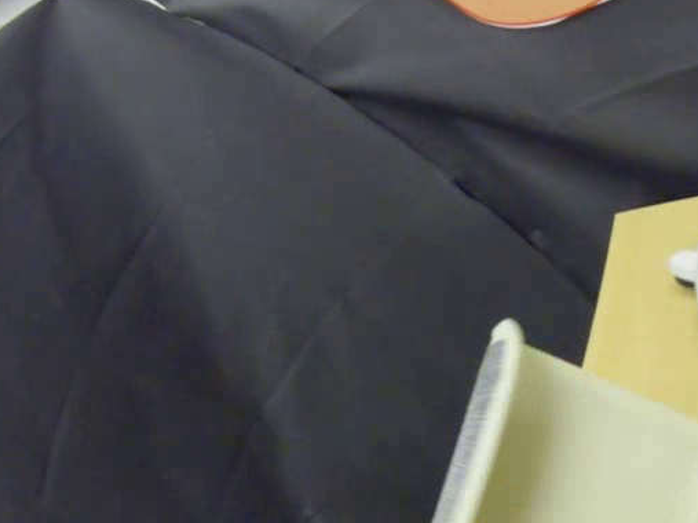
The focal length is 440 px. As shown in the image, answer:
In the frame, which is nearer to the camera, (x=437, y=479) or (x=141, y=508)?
(x=141, y=508)

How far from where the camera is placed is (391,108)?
2.624ft

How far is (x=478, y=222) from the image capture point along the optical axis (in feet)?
2.85

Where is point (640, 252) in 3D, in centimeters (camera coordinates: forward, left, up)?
(54.7, -41.4, 3.4)

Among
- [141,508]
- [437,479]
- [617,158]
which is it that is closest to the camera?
[617,158]

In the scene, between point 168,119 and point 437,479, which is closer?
point 168,119

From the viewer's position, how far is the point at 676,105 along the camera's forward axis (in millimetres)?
487

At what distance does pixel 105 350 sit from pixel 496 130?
0.83 metres

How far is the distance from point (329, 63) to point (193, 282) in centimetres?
51.7

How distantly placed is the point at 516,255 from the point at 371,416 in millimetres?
490

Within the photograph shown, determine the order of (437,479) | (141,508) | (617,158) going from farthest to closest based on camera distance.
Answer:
1. (437,479)
2. (141,508)
3. (617,158)

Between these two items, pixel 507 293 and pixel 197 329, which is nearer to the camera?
pixel 197 329

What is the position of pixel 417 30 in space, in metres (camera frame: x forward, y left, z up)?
(0.634, -0.073, 0.444)

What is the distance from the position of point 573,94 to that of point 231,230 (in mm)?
627

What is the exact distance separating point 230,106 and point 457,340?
711 mm

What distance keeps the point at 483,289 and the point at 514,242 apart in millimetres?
132

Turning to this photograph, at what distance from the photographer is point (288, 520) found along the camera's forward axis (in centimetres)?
80.0

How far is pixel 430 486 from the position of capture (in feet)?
2.79

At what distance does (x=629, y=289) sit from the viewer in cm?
51.4

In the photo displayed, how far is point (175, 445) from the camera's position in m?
0.76

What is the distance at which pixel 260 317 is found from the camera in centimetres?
81.7

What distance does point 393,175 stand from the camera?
0.85 metres

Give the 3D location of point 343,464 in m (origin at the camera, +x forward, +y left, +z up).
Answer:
(0.832, 0.031, -0.471)
